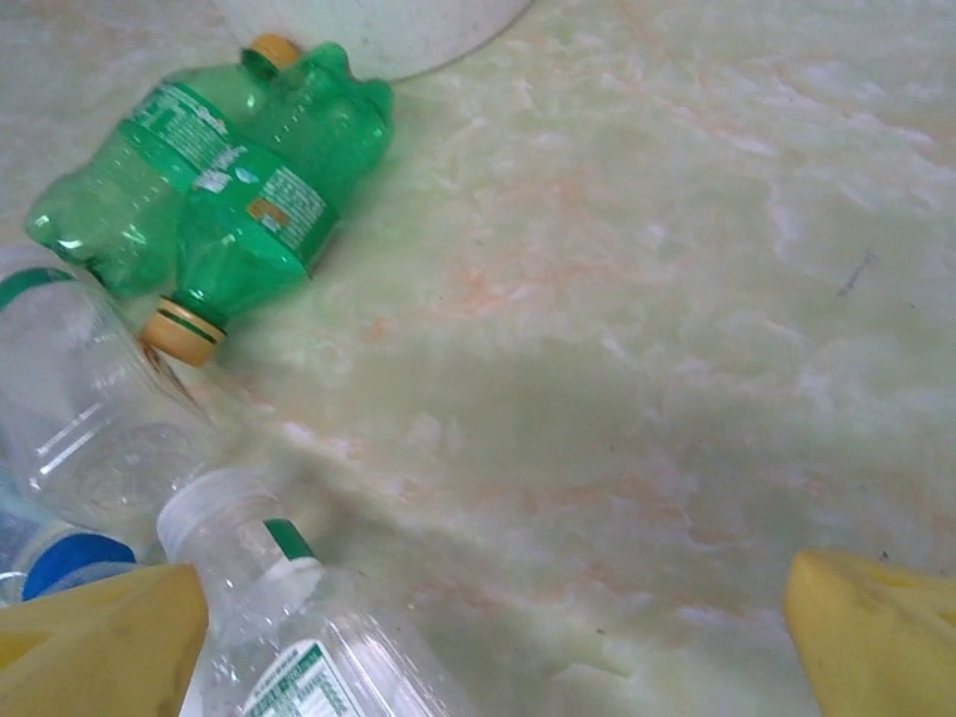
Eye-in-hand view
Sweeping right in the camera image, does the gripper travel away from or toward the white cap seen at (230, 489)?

Away from.

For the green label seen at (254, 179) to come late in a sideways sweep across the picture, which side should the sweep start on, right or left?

Right.

